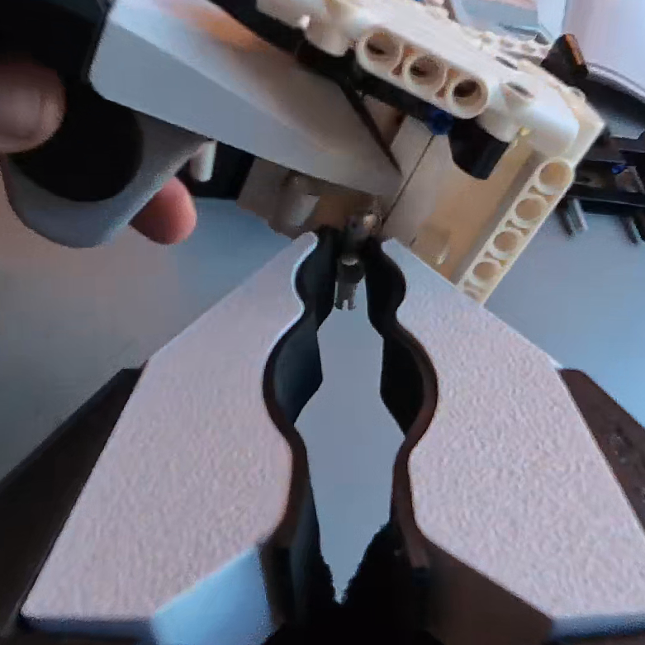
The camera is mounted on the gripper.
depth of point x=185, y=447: 8.4 centimetres.
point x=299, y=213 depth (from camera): 14.3 centimetres.
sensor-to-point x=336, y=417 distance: 19.7 centimetres.
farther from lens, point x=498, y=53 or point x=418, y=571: Point x=498, y=53.
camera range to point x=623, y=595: 6.5 centimetres.
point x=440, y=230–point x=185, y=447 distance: 8.1 centimetres.
